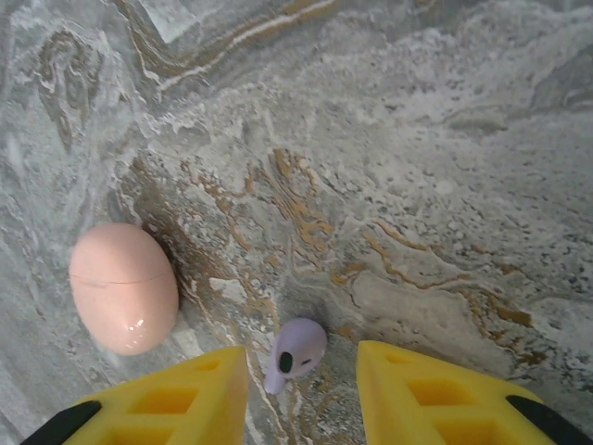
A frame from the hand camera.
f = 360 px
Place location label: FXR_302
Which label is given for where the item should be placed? The item should be placed at FXR_302.
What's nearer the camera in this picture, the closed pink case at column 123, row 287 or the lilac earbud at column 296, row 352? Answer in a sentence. Pretty sure it's the lilac earbud.
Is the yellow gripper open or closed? The gripper is open.
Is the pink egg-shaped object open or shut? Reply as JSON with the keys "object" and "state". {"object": "pink egg-shaped object", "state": "shut"}
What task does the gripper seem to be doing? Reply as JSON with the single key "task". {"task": "picking up the lilac earbud"}
